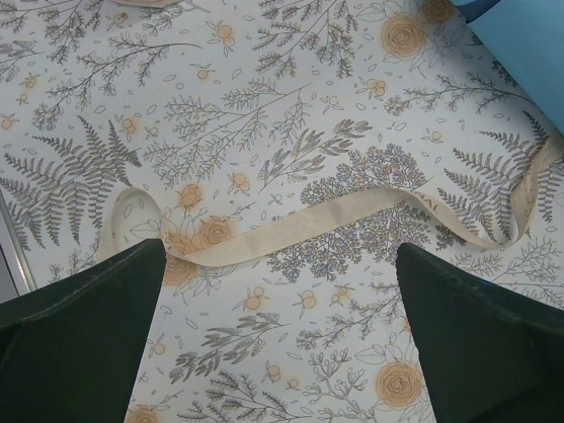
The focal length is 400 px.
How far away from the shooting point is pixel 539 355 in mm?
68

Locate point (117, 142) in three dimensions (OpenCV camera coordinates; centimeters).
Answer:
(-14.3, -6.0, 34.3)

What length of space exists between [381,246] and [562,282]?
0.16 meters

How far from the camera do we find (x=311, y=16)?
345 mm

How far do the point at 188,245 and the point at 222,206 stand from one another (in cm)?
4.4

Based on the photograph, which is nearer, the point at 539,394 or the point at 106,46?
the point at 539,394

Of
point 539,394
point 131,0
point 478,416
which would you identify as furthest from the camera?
point 131,0

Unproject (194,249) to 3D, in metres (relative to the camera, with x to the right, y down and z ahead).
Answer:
(-0.075, 0.033, 0.342)

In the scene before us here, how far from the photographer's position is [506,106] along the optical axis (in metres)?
0.34

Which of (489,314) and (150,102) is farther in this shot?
(150,102)

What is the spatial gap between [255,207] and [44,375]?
0.27 metres

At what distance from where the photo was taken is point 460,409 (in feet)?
0.32

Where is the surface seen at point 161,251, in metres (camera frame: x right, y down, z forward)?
(-0.046, 0.015, 0.151)

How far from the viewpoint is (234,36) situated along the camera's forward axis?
34.5cm

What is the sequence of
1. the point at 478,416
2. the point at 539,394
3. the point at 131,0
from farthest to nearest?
the point at 131,0
the point at 478,416
the point at 539,394

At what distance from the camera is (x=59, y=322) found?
81 mm

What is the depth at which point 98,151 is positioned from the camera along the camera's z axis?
34.3 centimetres

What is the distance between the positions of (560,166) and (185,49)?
345 millimetres

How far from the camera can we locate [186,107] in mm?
344

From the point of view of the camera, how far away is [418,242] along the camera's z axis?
0.34 meters

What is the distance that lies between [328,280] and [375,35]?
0.22 m

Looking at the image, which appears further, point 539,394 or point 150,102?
point 150,102

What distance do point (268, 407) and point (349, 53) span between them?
12.37 inches
